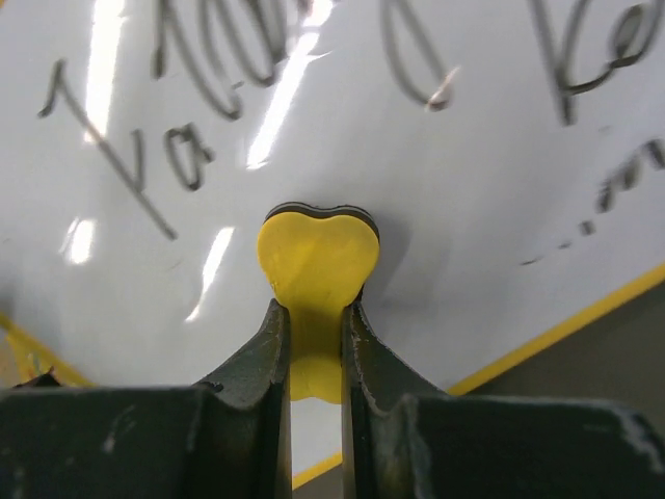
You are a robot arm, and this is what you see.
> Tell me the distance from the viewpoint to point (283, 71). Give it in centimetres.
That's 13 cm.
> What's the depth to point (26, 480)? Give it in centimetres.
Somewhere near 3 cm.
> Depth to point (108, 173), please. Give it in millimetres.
Depth: 156 mm.
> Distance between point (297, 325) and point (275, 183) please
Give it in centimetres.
Around 5 cm, point to point.
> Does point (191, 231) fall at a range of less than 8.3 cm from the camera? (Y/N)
N
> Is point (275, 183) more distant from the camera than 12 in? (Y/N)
N
